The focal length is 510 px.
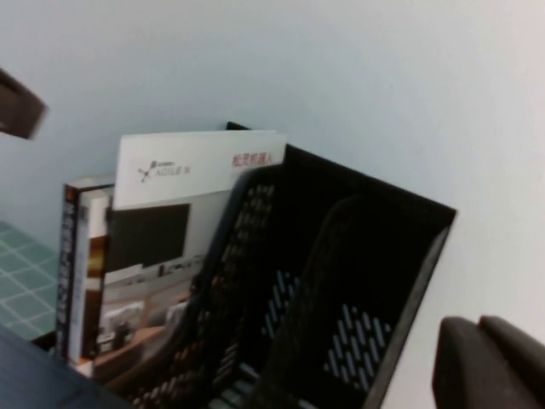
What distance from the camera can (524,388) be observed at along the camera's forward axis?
3.31 inches

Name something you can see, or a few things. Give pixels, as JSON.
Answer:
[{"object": "book", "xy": [183, 213]}]

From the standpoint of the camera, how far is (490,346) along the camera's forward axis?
0.318 feet

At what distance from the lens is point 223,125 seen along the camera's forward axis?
0.581m

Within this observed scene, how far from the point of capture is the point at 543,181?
16.75 inches

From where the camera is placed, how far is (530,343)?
3.86 inches

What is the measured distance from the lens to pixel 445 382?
0.353 ft

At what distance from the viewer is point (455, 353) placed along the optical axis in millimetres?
99

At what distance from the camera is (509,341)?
9.9 cm
